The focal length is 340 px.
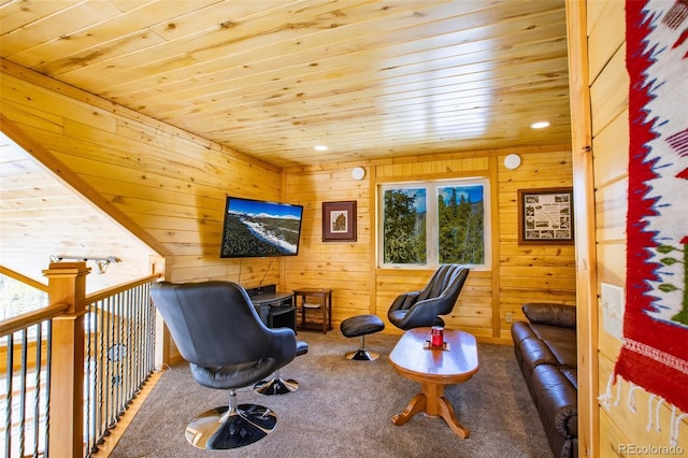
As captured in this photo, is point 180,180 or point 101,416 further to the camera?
point 180,180

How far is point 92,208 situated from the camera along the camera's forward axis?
106 inches

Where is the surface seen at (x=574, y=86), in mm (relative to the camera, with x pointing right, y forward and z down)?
(689, 1024, -426)

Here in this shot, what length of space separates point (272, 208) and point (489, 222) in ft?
8.62

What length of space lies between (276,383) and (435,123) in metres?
2.70

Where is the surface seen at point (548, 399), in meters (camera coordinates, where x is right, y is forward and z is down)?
(1.07, 1.79, 0.89)

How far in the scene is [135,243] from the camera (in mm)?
3148

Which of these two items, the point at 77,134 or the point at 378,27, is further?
the point at 77,134

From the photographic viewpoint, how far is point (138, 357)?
283 centimetres

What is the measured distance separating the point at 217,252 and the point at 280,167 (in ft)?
5.75

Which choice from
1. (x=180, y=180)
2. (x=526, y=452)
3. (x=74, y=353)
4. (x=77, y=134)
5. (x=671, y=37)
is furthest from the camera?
(x=180, y=180)

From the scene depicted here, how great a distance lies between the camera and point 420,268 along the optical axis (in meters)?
4.45

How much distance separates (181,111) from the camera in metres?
2.93

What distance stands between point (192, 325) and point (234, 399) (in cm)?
73

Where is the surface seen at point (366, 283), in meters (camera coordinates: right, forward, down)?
(0.30, 4.63, 0.73)

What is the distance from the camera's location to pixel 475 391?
8.98ft

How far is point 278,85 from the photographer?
2453 mm

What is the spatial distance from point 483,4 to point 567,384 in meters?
2.02

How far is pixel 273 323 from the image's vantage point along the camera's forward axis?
388 cm

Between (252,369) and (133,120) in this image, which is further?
(133,120)

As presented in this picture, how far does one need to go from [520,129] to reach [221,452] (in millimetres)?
3638

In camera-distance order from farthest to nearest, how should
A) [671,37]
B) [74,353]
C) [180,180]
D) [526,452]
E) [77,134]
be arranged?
[180,180] > [77,134] > [526,452] > [74,353] > [671,37]

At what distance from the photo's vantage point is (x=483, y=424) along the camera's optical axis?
89.6 inches
